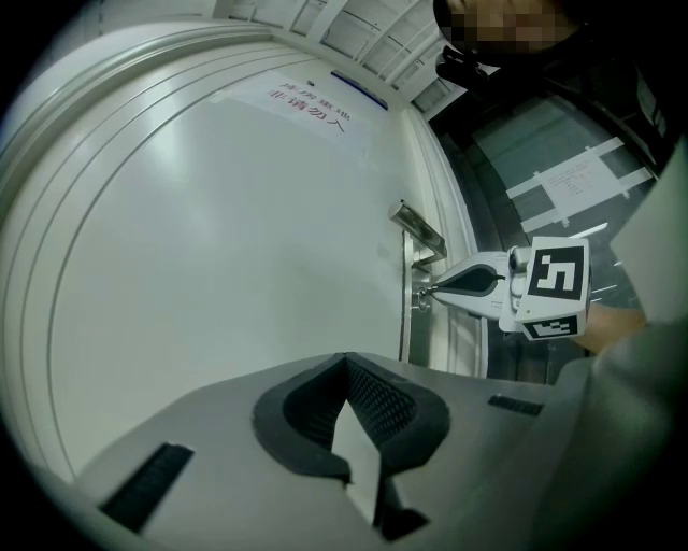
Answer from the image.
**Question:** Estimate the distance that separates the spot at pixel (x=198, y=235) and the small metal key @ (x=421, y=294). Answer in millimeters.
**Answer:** Approximately 313 millimeters

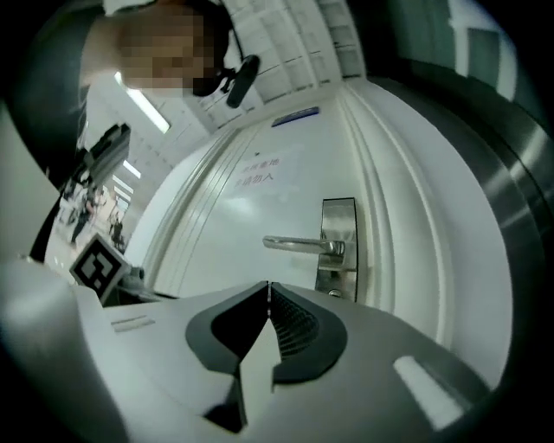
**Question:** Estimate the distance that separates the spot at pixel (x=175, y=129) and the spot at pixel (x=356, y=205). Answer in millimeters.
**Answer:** Approximately 2882 millimeters

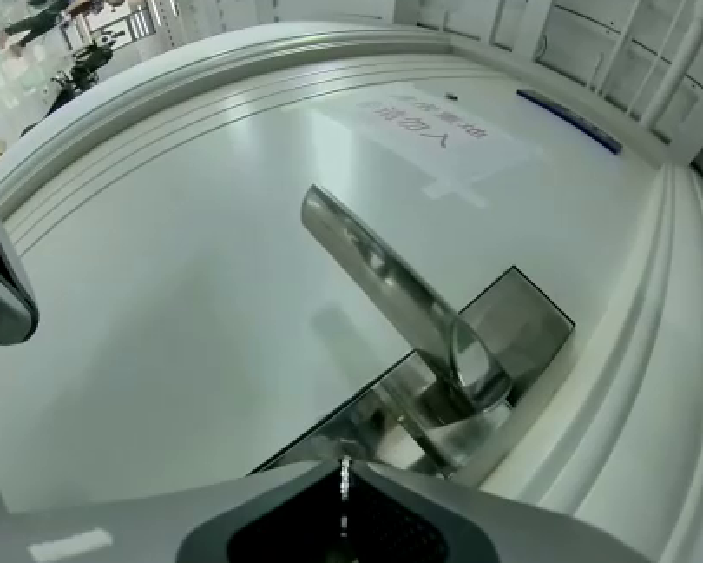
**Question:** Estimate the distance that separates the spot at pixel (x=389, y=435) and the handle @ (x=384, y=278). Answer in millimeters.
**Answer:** Approximately 83 millimeters

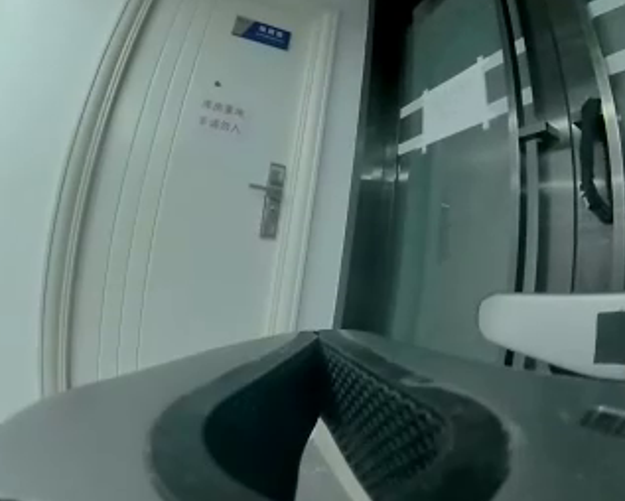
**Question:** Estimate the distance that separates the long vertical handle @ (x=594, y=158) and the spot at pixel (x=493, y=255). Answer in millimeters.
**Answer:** Approximately 402 millimeters

